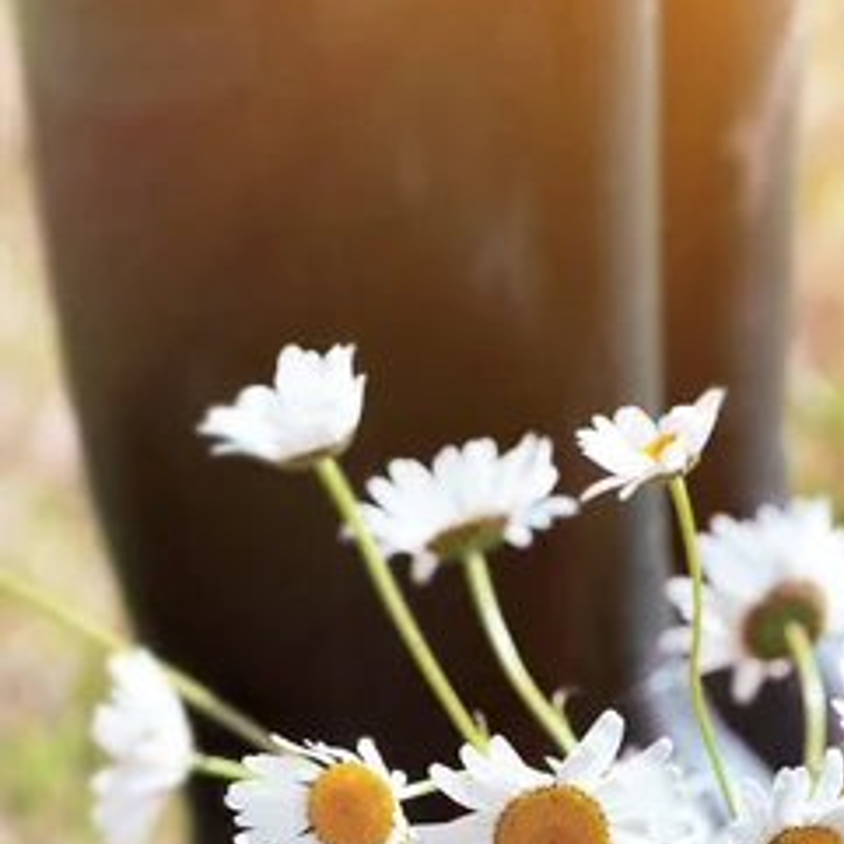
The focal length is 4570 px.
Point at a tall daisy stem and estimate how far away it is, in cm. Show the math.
Location: (698, 635)
Edge pixels: (677, 478), (733, 817)
Size in the image = sqrt((733 - 677)^2 + (817 - 478)^2) = 344 px
Real size: about 6.3 cm
Depth = focal length * real size / size in the image = 4570 * 6.3 / 344 = 83.7 cm
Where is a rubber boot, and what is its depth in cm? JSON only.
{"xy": [754, 271], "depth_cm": 114.3}
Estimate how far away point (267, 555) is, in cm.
105.4
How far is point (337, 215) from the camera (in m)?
1.02
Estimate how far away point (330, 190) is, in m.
1.02
